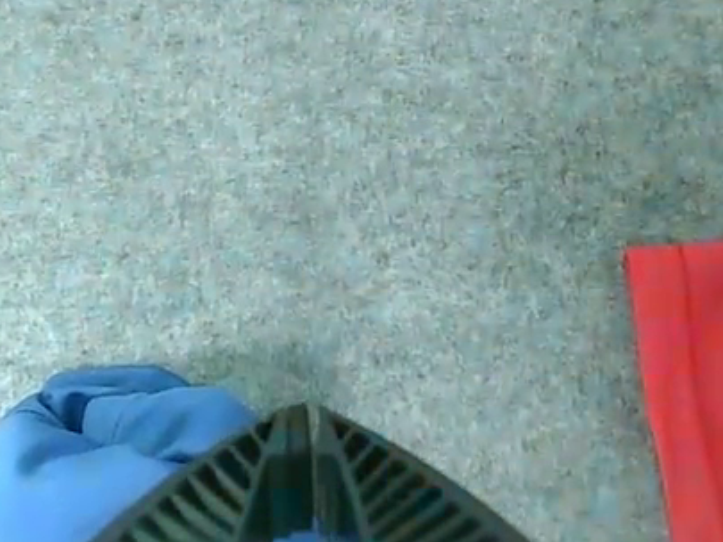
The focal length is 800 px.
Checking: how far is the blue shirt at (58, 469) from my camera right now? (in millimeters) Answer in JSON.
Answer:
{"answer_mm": 245}
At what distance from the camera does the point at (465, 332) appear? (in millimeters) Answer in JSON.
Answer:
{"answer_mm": 297}
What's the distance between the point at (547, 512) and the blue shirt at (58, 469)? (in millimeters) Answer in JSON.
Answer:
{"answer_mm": 165}
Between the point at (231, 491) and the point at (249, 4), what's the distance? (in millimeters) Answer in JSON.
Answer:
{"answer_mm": 263}
